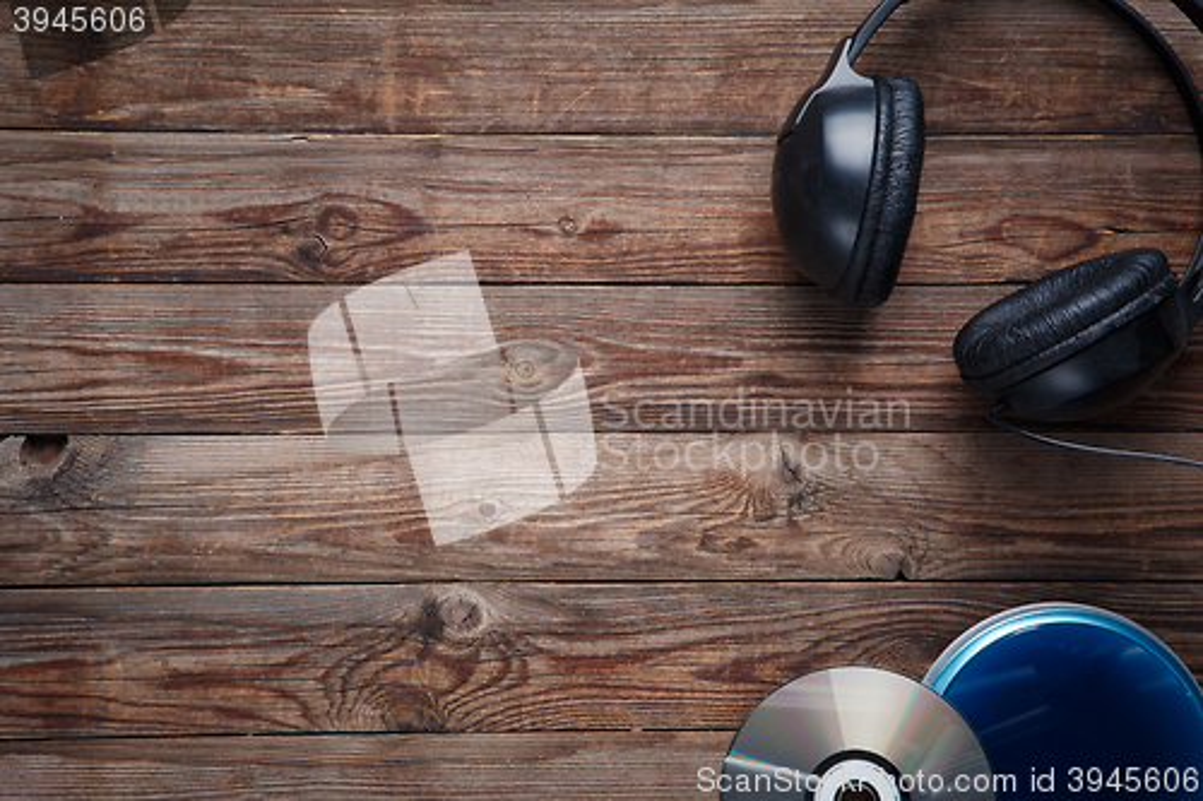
The headphone ear cup at <889, 196> vs pixel <824, 477>, which is nearer the lens? -> The headphone ear cup at <889, 196> is in front.
need distance the headphone ear cup at <889, 196> to pixel <824, 477>
Answer in inches. -> ~5.5 inches
Compute the norm of the vector from the compact disc at <855, 744> to pixel <236, 203>. Answer in inches. -> Close to 15.0 inches.
If I'm looking through this camera, how far away is pixel <345, 97>? Answer in inches. -> 16.8 inches from the camera.
Depth to the compact disc at <855, 744>, please. Answer in inches. -> It's 15.2 inches away.
How far away does pixel <1006, 655> sit from the point where this was shot? Answer in inches. -> 15.8 inches, roughly.
If you stretched a string from pixel <345, 97> straight to pixel <1006, 655>, how long would it be? Answer in inches. -> The distance is about 16.0 inches.
Quick one: depth of pixel <236, 203>? Answer in inches. -> It's 16.9 inches away.
